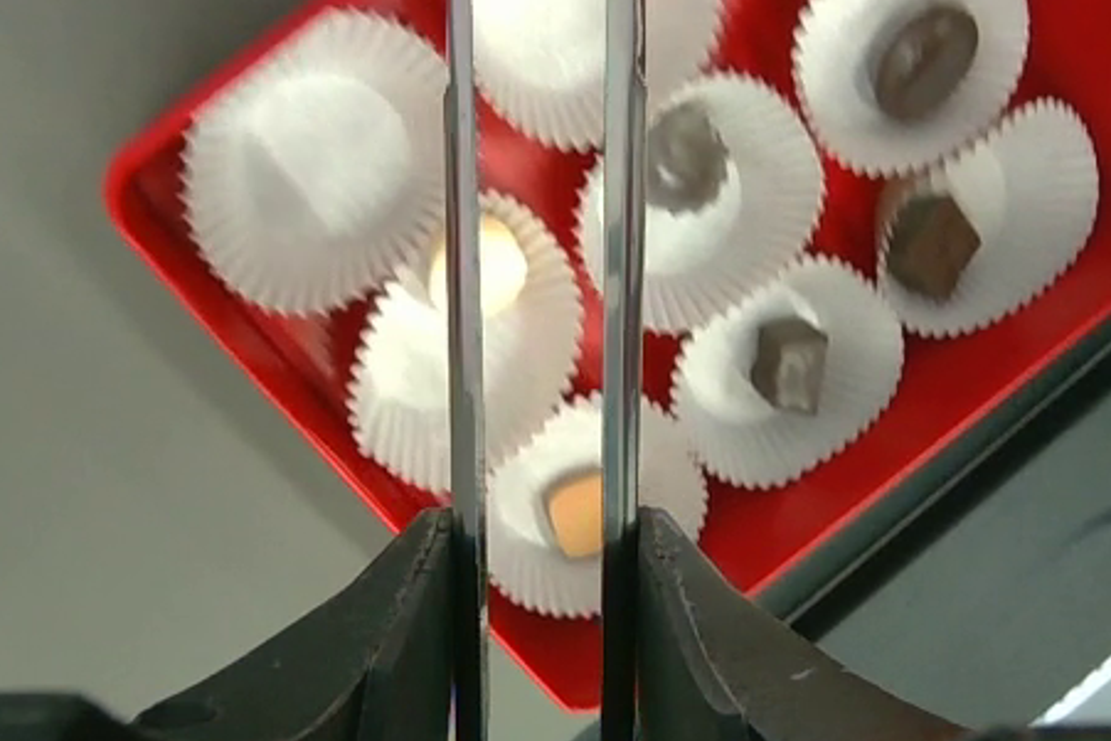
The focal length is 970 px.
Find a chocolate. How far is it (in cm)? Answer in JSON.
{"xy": [922, 62], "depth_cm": 29.0}
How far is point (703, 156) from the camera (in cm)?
28.1
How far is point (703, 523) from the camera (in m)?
0.31
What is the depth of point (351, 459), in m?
0.26
